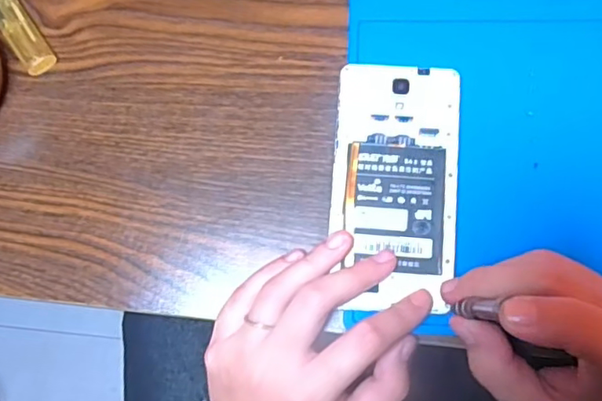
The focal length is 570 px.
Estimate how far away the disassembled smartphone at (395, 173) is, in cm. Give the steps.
Edge pixels: (389, 65), (383, 310)
Physical span across the view ≈ 13.9 cm
Span in pixels = √((389 − 383)² + (310 − 65)²) = 245 px
Distance from the camera = focal length × physical span / span in pixels = 570 × 13.9 / 245 = 32.3 cm
